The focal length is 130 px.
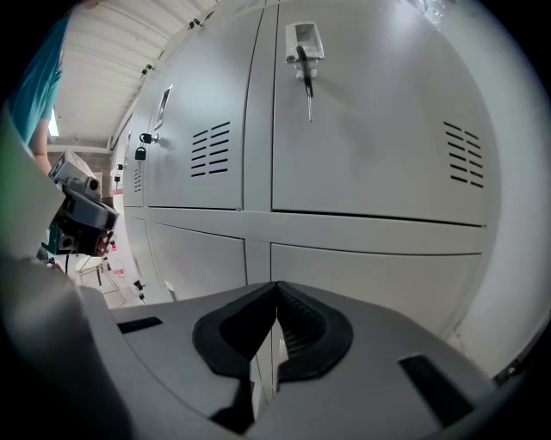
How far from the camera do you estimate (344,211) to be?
0.100 meters

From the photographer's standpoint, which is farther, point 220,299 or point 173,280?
point 173,280

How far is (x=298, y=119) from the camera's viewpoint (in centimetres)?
9.9

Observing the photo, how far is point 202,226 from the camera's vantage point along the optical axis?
0.509 ft

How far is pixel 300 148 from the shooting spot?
103 millimetres

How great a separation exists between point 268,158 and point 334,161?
0.193 feet

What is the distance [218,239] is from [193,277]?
105 millimetres

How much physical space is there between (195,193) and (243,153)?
3.42 inches

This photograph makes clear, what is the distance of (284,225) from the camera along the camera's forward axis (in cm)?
11.9

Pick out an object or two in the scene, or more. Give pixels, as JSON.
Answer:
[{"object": "key", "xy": [303, 56]}, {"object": "padlock", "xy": [139, 154]}]

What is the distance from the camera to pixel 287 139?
0.106 m

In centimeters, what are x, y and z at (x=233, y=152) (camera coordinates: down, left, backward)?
(-7.0, 4.6, -12.5)

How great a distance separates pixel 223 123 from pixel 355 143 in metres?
0.140

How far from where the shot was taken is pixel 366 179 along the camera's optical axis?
0.295ft

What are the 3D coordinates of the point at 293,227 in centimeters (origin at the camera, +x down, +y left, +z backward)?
(0.8, -1.4, -11.6)

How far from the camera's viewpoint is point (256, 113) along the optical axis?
0.362 feet

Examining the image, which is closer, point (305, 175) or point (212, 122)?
point (305, 175)

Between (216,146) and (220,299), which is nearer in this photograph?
(220,299)
